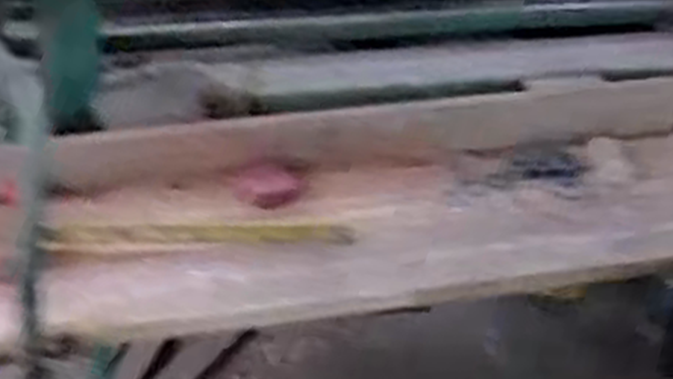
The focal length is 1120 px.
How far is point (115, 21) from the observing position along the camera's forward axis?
114.0 cm

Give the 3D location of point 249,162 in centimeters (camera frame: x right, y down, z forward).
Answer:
(-8.3, -2.5, 106.9)

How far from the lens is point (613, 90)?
4.132 feet

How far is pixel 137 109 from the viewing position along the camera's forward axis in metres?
1.12

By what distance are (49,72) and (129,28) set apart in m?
0.11

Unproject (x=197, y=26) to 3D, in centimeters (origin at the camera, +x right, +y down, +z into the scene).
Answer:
(-14.8, -17.4, 119.1)

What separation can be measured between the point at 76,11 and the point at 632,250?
1.902 feet

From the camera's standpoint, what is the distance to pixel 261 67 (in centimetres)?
117.4

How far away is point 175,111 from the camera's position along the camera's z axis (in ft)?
3.75

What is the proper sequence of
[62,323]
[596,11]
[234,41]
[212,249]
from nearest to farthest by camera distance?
[62,323] → [212,249] → [234,41] → [596,11]

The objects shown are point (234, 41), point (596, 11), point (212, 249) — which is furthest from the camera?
point (596, 11)

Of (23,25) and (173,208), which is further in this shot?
(23,25)

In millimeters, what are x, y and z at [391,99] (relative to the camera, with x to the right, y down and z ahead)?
(57, -94, 1175)

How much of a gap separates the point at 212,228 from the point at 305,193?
11.4cm

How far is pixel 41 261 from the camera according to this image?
2.961 ft

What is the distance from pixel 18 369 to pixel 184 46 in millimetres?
522

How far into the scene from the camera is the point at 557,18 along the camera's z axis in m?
1.35

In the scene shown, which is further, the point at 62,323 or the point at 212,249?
the point at 212,249

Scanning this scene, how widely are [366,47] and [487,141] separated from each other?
0.20 meters

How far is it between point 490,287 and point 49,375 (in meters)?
0.39

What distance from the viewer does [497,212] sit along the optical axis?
42.93 inches

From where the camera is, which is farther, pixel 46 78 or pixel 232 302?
pixel 46 78

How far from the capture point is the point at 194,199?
3.303 ft
